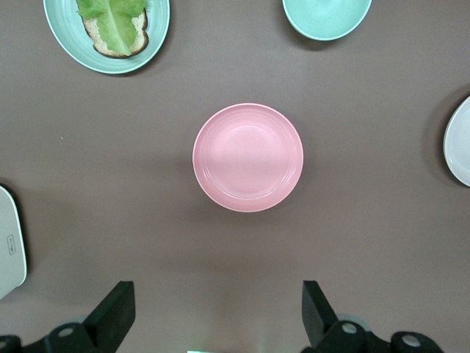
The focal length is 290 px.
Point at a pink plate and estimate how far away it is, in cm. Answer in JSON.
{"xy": [248, 158], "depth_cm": 53.0}
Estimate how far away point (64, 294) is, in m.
0.621
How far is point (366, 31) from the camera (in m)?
0.471
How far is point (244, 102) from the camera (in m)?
0.507
